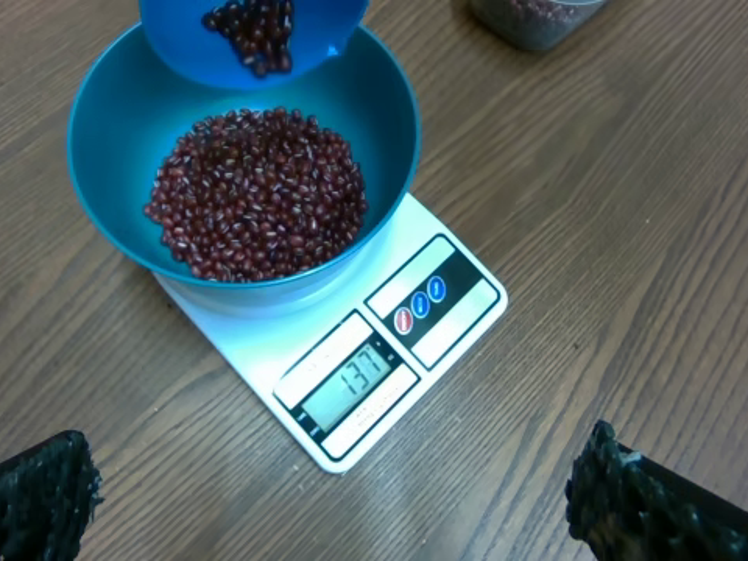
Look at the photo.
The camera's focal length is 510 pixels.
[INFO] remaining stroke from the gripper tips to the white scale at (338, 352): 17.3 centimeters
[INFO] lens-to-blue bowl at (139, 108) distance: 27.7 centimeters
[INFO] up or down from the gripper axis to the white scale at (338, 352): down
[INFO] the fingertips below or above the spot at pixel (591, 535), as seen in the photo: above
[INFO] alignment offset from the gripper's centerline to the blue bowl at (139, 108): left: 11.2 centimeters, up: 3.6 centimeters
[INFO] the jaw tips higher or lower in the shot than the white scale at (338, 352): lower
